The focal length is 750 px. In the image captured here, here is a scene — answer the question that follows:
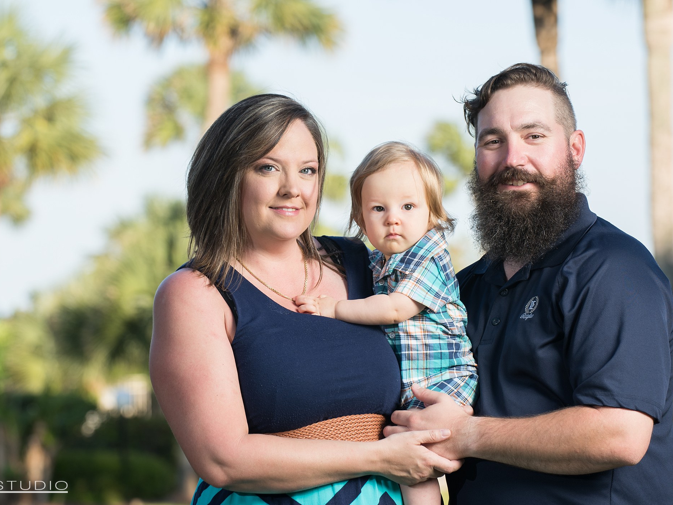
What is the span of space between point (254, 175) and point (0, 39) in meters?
14.5

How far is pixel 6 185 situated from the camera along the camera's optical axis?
1496cm

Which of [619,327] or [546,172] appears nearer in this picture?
[619,327]

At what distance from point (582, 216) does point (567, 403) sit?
663 mm

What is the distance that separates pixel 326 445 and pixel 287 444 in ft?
0.41

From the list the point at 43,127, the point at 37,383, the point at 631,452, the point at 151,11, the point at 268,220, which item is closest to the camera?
the point at 631,452

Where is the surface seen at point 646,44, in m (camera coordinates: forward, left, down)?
(8.65, -3.52, -2.37)

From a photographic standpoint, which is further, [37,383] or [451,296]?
[37,383]

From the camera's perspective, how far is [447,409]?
8.06ft

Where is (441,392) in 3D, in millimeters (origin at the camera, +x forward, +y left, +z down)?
(2546, -356, 475)

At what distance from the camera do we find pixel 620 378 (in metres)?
2.18

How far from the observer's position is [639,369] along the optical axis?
2.19m

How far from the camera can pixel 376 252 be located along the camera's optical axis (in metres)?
3.03

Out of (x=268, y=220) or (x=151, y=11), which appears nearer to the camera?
(x=268, y=220)

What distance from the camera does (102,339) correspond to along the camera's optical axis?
13.2m

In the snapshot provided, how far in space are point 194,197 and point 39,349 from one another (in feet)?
55.6

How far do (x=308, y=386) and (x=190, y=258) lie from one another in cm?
69

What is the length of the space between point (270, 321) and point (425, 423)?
2.00ft

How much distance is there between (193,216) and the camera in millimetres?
2679

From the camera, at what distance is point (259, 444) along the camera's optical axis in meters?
2.30

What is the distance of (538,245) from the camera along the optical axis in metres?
2.62

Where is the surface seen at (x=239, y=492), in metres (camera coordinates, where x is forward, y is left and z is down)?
(2.45, 0.32, 0.79)

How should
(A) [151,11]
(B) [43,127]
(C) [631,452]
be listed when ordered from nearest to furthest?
(C) [631,452]
(A) [151,11]
(B) [43,127]
